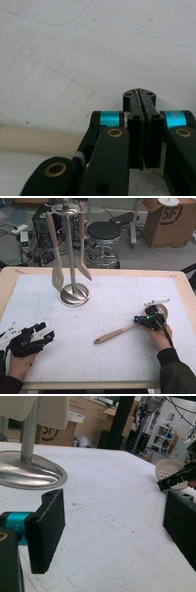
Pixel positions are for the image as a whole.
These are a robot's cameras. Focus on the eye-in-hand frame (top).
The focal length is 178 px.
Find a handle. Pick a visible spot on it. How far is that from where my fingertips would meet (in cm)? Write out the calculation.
Where the fingertips would meet: at (133, 107), depth ~ 11.2 cm
Handle: at (7, 138), depth ~ 11.9 cm
Forward = object depth - fingertip depth = 11.9 - 11.2 = 0.7 cm
Right of the fingertips ~ -8.4 cm
Down from the fingertips ~ 2.1 cm
Total distance = sqrt(forward**2 + right**2 + down**2) = sqrt(0.7**2 + (-8.4)**2 + 2.1**2) = 8.7 cm
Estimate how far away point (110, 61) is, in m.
0.131
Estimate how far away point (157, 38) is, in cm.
13.2
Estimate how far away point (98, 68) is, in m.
0.131
